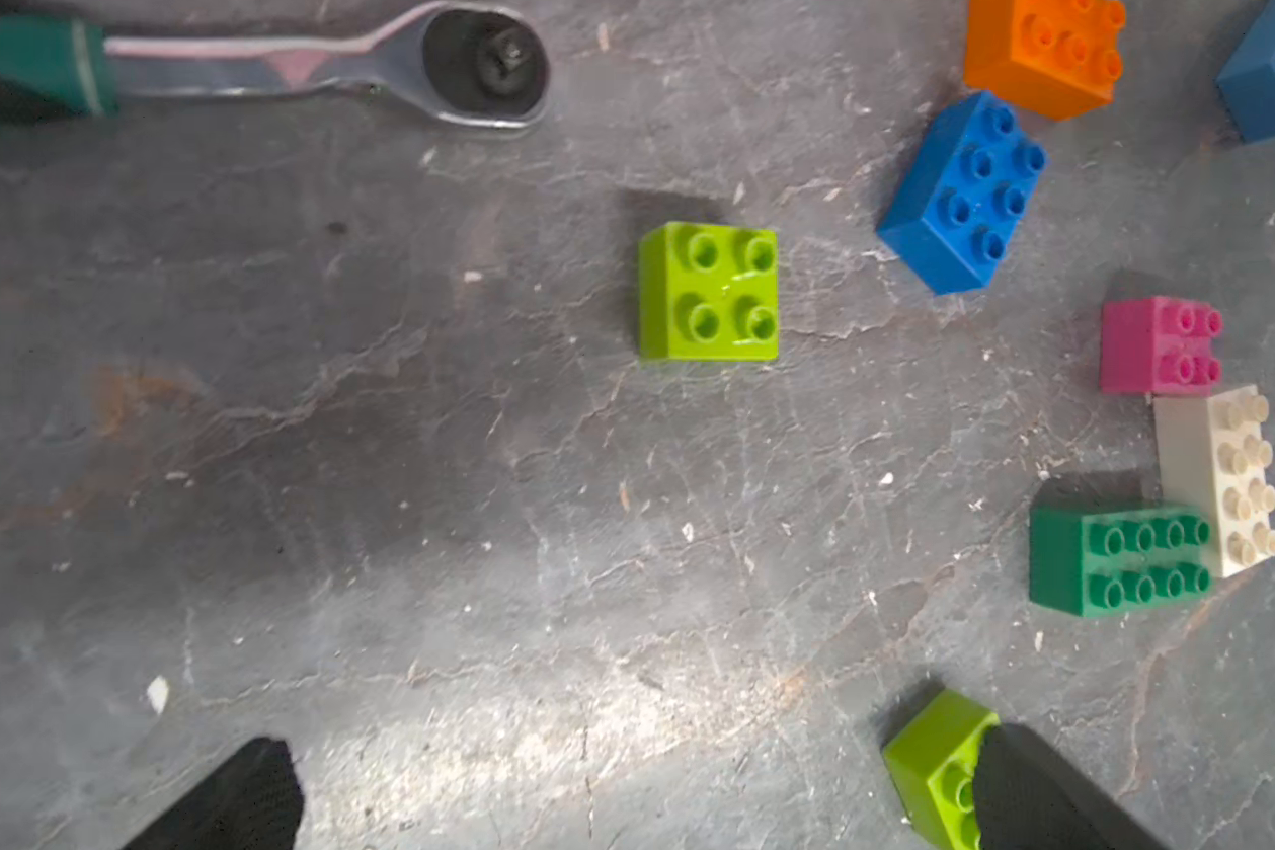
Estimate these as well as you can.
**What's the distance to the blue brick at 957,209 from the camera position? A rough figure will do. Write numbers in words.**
eight inches

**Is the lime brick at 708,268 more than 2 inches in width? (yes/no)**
no

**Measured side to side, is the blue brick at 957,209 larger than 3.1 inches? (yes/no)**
no

